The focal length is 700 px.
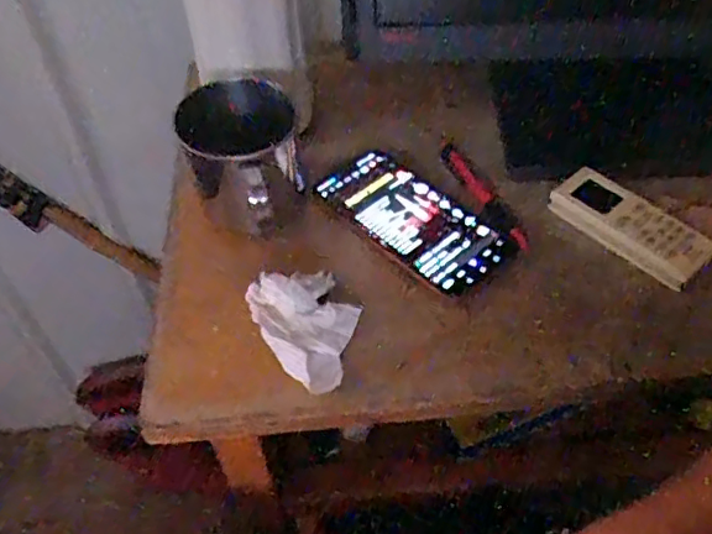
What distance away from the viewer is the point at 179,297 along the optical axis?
499 millimetres

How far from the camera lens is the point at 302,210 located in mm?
531

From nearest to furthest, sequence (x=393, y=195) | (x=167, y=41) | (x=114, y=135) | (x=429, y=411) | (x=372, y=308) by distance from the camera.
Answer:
1. (x=429, y=411)
2. (x=372, y=308)
3. (x=393, y=195)
4. (x=167, y=41)
5. (x=114, y=135)

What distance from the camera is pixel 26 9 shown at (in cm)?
72.2

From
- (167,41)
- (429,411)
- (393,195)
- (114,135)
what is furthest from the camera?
(114,135)

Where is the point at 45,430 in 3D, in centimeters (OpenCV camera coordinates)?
(-51.4, 27.3, 118.4)

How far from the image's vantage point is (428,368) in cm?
45.6

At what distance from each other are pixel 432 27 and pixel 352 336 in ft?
0.825

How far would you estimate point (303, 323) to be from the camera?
1.531 ft

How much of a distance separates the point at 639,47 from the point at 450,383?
0.926 ft

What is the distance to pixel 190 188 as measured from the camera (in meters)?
0.540

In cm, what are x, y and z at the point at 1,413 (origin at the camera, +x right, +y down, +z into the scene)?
(-56.2, 23.4, 114.2)

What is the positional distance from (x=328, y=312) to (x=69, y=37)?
46.8 cm

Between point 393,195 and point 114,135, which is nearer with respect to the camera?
point 393,195

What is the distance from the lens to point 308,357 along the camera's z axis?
1.481ft

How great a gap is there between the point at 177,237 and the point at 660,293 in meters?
0.357

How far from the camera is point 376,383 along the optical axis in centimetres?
45.6

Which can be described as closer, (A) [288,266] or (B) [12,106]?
(A) [288,266]

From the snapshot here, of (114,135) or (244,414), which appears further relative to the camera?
(114,135)

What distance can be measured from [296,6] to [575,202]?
0.259m

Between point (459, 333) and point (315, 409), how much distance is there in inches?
4.32

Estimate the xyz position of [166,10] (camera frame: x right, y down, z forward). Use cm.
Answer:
(-18.9, -25.6, 72.5)

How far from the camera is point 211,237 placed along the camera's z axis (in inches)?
20.87
